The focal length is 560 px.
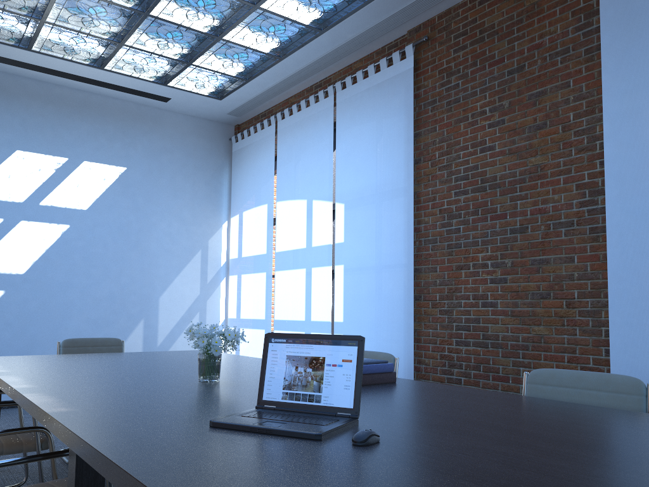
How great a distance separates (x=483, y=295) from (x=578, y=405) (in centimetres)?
253

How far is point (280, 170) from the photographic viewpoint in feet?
24.0

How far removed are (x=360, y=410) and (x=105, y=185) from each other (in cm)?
634

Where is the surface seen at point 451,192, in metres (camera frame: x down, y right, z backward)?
(-0.66, 1.15, -5.06)

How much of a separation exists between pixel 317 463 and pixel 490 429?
0.68 metres

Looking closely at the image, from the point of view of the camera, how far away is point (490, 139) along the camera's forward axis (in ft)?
15.6

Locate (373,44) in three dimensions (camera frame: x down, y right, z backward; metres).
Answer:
(-2.34, 0.52, -5.95)

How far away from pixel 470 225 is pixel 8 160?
17.9 feet

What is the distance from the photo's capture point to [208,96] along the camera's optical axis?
24.4ft

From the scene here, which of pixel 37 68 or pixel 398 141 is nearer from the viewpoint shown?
pixel 398 141

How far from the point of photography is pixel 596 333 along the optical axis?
393 centimetres

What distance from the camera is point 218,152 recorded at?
8.42 m

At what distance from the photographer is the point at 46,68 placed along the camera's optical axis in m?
7.35

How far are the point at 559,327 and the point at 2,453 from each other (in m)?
3.73

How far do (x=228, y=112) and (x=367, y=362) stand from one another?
607 centimetres

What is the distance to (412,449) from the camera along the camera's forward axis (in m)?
1.47

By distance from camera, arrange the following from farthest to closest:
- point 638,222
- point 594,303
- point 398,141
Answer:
point 398,141 → point 594,303 → point 638,222

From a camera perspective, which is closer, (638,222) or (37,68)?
(638,222)

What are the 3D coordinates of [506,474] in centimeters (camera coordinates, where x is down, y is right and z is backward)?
(47, 41, -126)

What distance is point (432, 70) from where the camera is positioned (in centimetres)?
535

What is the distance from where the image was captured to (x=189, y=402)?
219 cm

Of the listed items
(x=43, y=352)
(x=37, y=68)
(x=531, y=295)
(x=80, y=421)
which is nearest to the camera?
(x=80, y=421)

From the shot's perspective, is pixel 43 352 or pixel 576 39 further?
pixel 43 352
